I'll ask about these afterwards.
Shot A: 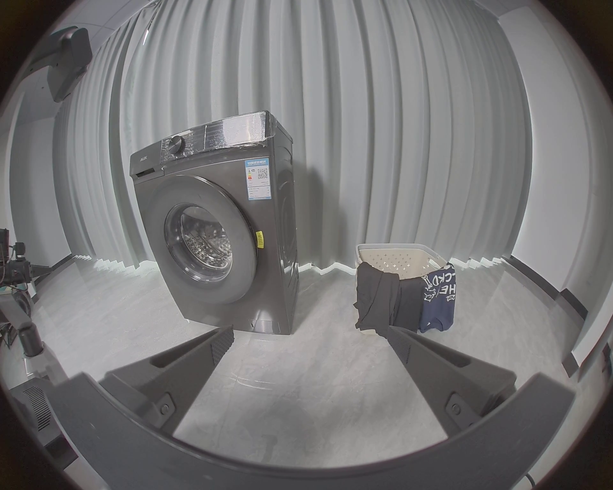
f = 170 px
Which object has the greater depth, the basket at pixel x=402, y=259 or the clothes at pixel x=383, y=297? The basket.
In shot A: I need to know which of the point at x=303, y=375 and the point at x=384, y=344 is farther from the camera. The point at x=384, y=344.
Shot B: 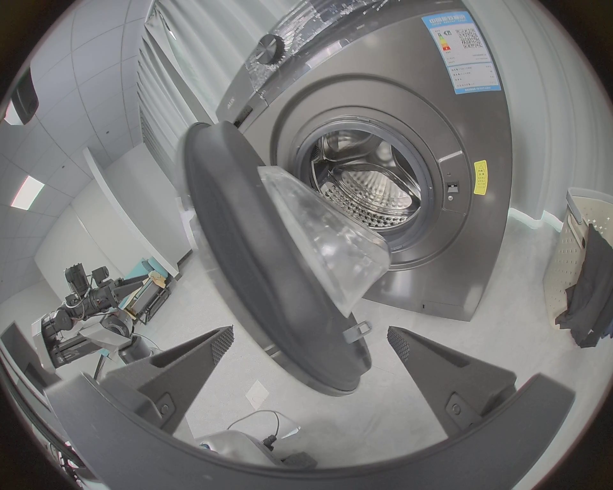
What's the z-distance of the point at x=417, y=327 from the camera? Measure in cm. Roughly 46.2 cm.
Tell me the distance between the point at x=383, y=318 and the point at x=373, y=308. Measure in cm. Roughly 5.8 cm.
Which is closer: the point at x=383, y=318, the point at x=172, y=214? The point at x=383, y=318.
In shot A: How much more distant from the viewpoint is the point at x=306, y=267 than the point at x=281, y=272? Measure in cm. Roughly 66.2 cm.
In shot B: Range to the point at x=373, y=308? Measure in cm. Roughly 60.5 cm.
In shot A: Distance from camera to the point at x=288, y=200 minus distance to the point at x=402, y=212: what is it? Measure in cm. Roughly -37.2 cm.
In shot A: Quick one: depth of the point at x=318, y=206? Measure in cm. Roughly 99.2 cm.
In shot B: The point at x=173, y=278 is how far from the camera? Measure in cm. Roughly 227.7 cm.
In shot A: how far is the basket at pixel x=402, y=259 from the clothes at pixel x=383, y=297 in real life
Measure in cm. Roughly 34.9 cm.
